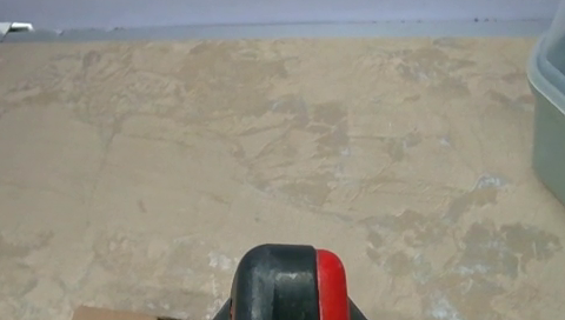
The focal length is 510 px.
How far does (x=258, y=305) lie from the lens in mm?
84

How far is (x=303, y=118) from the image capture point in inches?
17.15

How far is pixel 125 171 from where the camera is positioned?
0.456 meters

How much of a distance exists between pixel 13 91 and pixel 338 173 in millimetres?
376

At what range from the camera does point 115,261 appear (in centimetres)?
40.8

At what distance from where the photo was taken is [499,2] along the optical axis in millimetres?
446

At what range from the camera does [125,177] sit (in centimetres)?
45.2

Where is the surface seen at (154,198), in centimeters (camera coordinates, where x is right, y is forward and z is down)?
(-10.7, 43.1, 3.3)

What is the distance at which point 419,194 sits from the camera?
0.369 metres

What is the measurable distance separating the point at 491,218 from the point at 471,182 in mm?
31

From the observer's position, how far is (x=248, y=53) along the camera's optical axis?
1.620ft

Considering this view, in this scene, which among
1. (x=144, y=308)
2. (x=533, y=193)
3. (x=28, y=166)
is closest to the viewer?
(x=533, y=193)

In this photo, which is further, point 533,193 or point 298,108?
point 298,108

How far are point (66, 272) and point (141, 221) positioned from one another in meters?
0.073

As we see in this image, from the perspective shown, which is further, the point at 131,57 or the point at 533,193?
the point at 131,57

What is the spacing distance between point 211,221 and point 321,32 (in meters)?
0.208

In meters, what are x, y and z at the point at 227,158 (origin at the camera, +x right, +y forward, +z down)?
(-0.046, 0.434, -0.001)

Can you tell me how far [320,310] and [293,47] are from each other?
16.47 inches

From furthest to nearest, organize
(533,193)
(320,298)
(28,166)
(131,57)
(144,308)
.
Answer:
(131,57), (28,166), (144,308), (533,193), (320,298)

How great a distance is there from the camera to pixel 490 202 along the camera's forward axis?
0.352 m

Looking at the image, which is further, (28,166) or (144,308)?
(28,166)

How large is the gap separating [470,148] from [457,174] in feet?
0.080

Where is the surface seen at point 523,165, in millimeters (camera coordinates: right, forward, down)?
(173, 361, 4)
